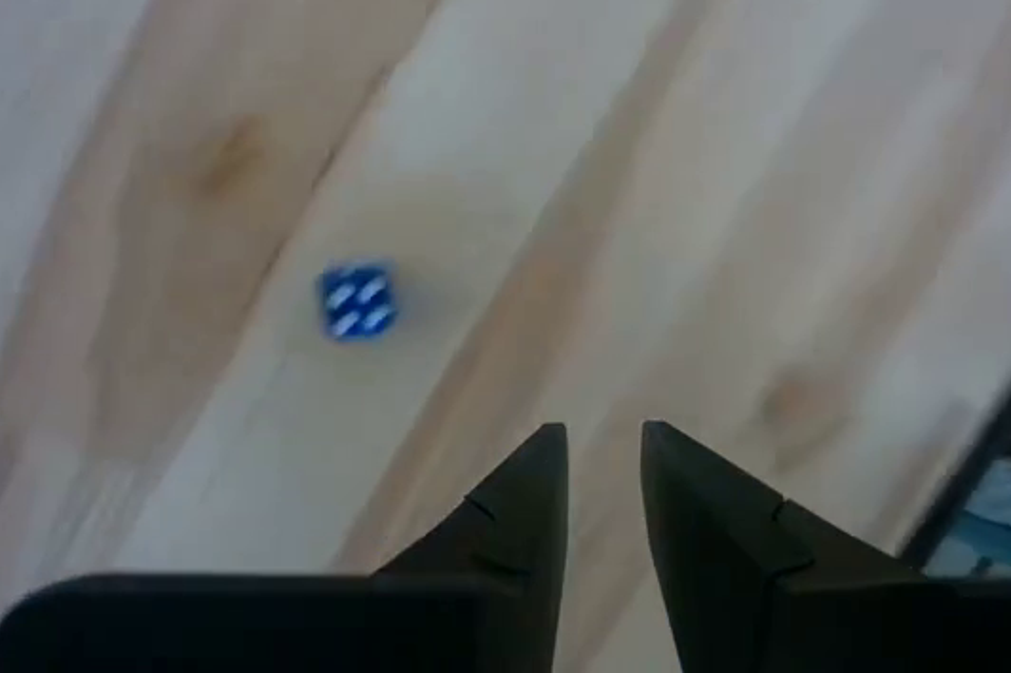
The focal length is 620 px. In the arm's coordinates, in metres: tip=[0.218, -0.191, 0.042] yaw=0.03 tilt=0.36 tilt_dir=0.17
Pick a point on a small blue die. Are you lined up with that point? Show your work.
Small blue die: at (358, 303)
Where the gripper would land: (513, 347)
Offset right in the picture ≈ -0.039 m
Offset up in the picture ≈ 0.017 m
Picture right, in the arm's axes = (cos(yaw), sin(yaw)) = (cos(0.03), sin(0.03)) = (1.000, 0.030)
Picture up, in the arm's axes = (-sin(yaw), cos(yaw)) = (-0.030, 1.000)
Move = offset right × picture right + offset up × picture up = -0.039 × (1.000, 0.030) + 0.017 × (-0.030, 1.000) = (-0.040, 0.016) m
Goal = tip + move = (0.218, -0.191) + (-0.040, 0.016) = (0.178, -0.175) m
Length of the move = √((-0.040)² + 0.016²) = 0.043 m
Lined up (within 0.02 m)? 0.043 ≥ 0.02, so no
